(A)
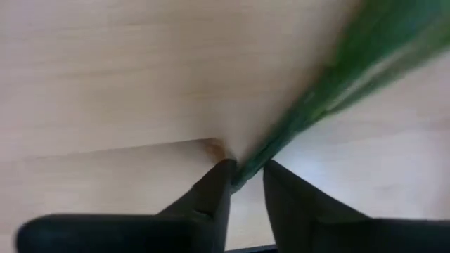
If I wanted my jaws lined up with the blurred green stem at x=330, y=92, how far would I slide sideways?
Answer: right: 0.029 m
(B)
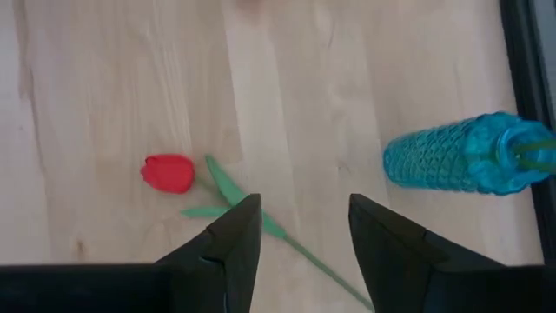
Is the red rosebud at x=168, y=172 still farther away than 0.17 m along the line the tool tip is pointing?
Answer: no
